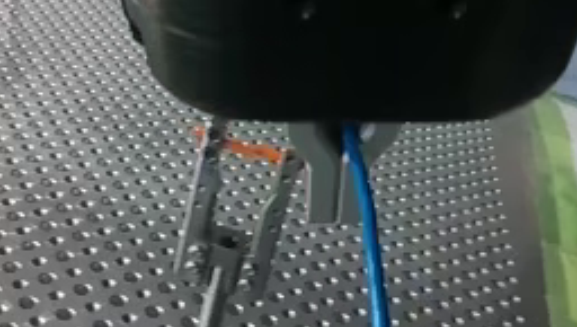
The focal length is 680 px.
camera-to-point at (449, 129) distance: 657 millimetres
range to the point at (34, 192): 426 millimetres
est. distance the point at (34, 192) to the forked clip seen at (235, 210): 128 millimetres
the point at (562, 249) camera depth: 520 millimetres
